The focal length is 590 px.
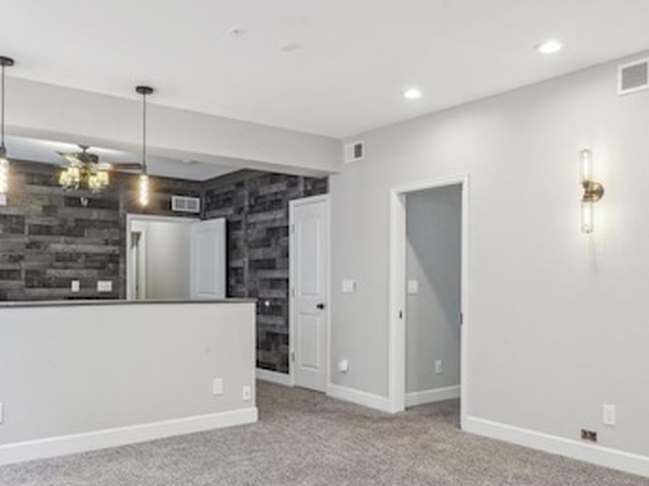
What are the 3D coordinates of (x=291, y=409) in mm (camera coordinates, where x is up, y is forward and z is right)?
(-1637, 5658, -316)

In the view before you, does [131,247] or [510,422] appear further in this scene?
[131,247]

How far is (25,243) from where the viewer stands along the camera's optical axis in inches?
283

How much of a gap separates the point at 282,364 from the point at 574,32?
4985 mm

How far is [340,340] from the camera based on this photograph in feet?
20.3

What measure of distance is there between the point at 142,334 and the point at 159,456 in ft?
3.34

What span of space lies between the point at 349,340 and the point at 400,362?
703 millimetres

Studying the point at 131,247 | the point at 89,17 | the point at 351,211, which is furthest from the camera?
the point at 131,247

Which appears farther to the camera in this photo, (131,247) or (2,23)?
(131,247)

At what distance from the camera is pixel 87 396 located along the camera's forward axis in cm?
444

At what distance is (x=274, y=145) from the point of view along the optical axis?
5779 mm

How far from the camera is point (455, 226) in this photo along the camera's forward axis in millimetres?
6210

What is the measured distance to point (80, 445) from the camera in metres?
4.34

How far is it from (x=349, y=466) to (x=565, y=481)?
54.7 inches

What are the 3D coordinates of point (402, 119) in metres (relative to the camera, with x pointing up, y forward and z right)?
(1.14, 5.53, 0.74)

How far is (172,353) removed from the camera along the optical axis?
487 cm

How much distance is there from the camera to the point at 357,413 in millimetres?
5475

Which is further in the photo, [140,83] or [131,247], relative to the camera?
[131,247]

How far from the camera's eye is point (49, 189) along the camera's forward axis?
24.2ft

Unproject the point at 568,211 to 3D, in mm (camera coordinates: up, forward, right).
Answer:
(219, 4184, 1767)

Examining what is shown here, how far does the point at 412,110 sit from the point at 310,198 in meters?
1.87

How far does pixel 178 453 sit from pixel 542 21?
3.76m

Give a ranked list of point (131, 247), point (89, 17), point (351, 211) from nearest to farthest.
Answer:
point (89, 17) < point (351, 211) < point (131, 247)
